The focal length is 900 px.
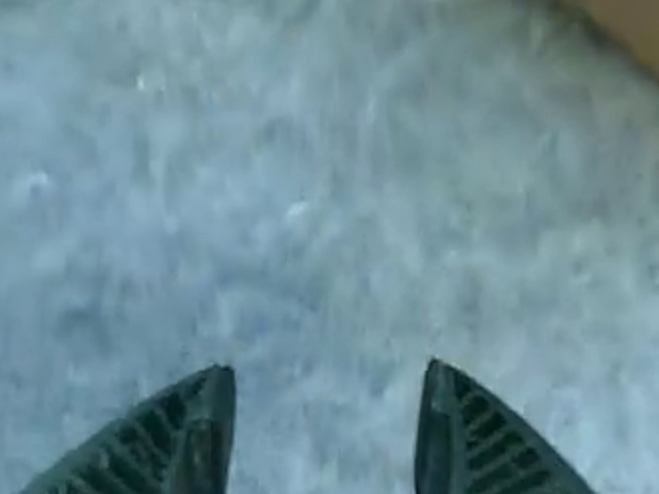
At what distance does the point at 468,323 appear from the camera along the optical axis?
156 millimetres

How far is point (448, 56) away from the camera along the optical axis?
16.5cm

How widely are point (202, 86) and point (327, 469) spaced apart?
0.236 ft

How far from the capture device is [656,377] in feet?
0.51

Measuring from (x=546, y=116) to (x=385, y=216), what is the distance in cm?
3.4

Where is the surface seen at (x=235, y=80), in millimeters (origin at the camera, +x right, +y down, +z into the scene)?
(-17, -31, 165)

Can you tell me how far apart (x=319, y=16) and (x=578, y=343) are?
0.246 ft

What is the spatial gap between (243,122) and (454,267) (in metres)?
0.05

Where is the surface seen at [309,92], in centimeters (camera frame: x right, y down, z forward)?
(-0.4, -2.8, 16.4)

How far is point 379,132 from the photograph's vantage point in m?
0.16

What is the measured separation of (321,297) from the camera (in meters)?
0.16

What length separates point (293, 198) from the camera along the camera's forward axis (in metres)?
0.16

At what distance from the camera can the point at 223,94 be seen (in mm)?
164

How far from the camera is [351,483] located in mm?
152

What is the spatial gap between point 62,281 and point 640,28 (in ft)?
0.36

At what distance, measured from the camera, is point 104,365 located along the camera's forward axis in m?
0.16

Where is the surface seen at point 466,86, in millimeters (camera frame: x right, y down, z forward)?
(25, -29, 164)

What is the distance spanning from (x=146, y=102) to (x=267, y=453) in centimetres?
6.7
